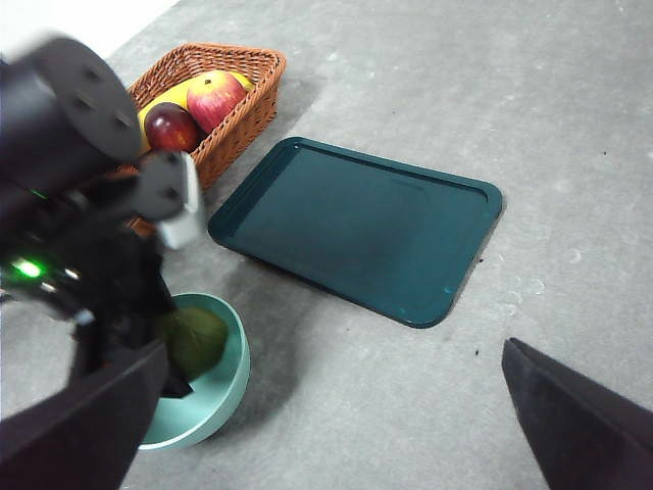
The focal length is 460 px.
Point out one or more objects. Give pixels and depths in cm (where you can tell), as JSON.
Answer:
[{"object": "bowl", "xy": [227, 384]}, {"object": "avocado", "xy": [191, 340], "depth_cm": 33.0}]

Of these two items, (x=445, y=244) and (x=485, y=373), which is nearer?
(x=485, y=373)

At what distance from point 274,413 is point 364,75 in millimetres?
442

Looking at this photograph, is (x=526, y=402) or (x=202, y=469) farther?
(x=202, y=469)

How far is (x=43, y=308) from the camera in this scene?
249mm

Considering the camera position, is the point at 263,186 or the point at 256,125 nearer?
the point at 263,186

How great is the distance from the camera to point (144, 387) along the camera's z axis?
11.0cm

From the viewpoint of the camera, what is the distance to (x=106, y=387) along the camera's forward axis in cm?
9.5

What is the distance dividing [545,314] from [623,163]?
0.589 feet

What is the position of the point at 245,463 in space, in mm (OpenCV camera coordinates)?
(-65, 161, 337)

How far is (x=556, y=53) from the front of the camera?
0.543m

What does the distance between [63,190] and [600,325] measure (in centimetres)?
35.6

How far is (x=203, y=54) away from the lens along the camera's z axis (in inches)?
24.98

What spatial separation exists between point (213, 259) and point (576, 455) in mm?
413

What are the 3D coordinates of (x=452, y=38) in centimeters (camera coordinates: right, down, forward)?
(15.6, -27.2, 61.2)

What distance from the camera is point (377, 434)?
0.329 metres

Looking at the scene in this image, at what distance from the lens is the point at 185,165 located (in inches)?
10.41

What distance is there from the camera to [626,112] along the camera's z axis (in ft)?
1.517
